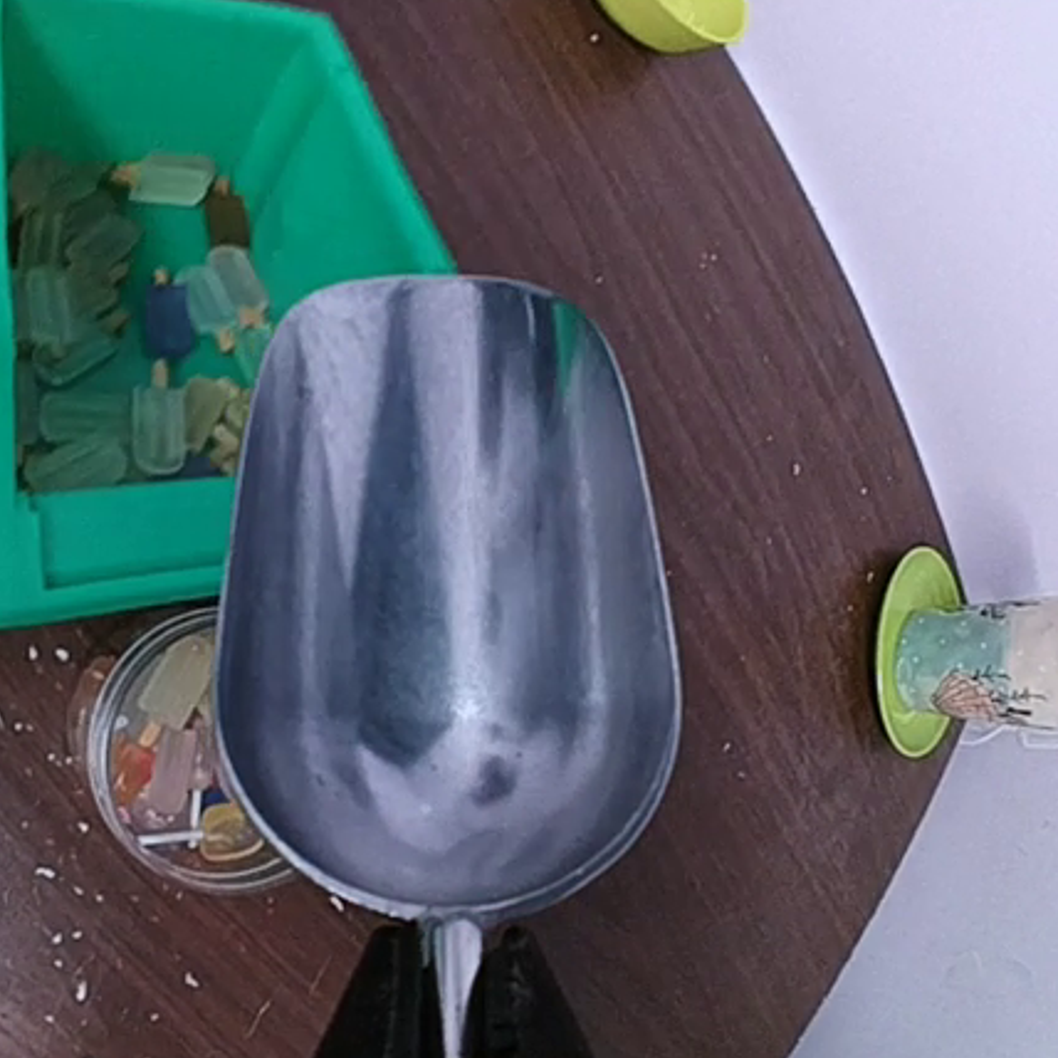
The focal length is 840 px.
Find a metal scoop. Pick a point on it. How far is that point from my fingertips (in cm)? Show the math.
Where the fingertips would meet: at (453, 960), depth ≈ 9.2 cm
Metal scoop: at (446, 671), depth ≈ 10.5 cm
Forward = object depth − fingertip depth = 10.5 − 9.2 = 1.3 cm
Right of the fingertips ≈ -0.1 cm
Down from the fingertips ≈ -3.4 cm
Total distance = √(forward² + right² + down²) = √(1.3² + (-0.1)² + (-3.4)²) = 3.6 cm
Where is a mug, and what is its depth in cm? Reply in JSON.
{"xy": [1017, 663], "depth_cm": 44.2}
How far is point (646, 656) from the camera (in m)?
0.106
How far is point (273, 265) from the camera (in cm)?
27.4
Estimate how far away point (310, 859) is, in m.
0.088
